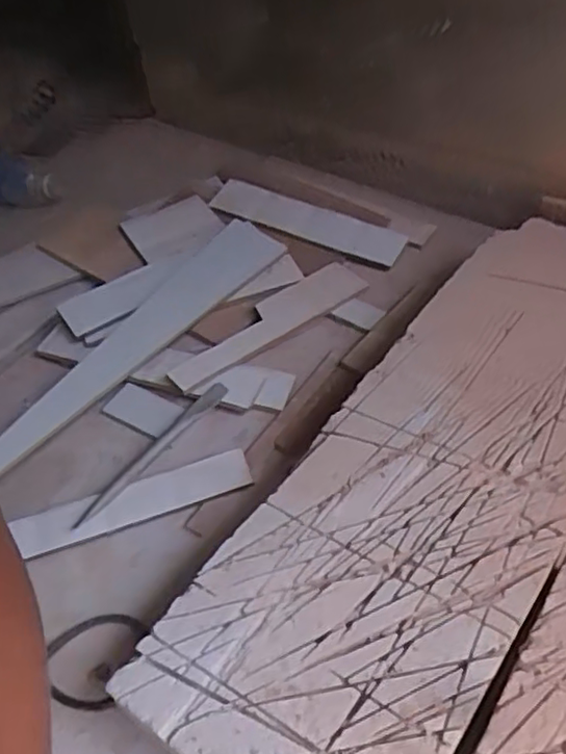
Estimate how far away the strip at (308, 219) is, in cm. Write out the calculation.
Opposite edges: (219, 190), (400, 254)
Physical size ≈ 23.0 cm
Size in the image = √((400 - 219)² + (254 - 190)²) = 192 px
Focal length ≈ 670 px
Depth = focal length · physical size / size in the image = 670 · 23.0 / 192 = 80.3 cm
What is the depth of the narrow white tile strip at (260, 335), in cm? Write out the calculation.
Opposite edges: (169, 380), (354, 272)
Physical size ≈ 21.9 cm
Size in the image = √((354 - 169)² + (380 - 272)²) = 214 px
Depth = focal length · physical size / size in the image = 670 · 21.9 / 214 = 68.6 cm
